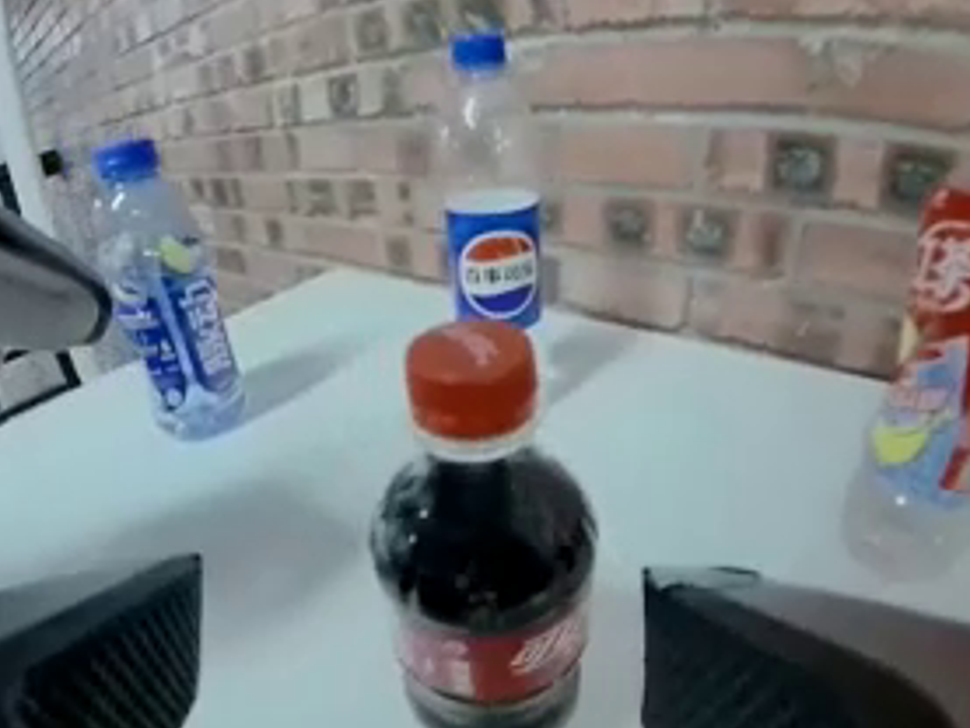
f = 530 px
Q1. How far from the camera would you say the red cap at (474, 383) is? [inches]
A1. approximately 4.2in

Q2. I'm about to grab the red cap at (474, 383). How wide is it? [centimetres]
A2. approximately 2.7cm

